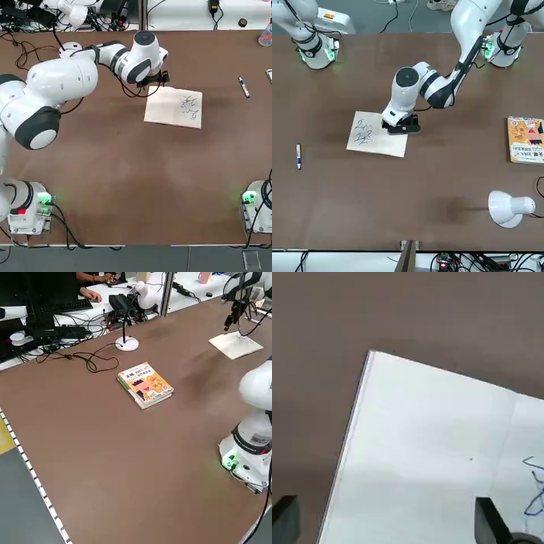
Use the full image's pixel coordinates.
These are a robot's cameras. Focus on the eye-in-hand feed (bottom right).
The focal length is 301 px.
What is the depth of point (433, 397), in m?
0.270
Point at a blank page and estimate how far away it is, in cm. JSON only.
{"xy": [427, 470], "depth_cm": 27.5}
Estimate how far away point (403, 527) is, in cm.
27.8
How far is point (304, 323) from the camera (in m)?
0.261
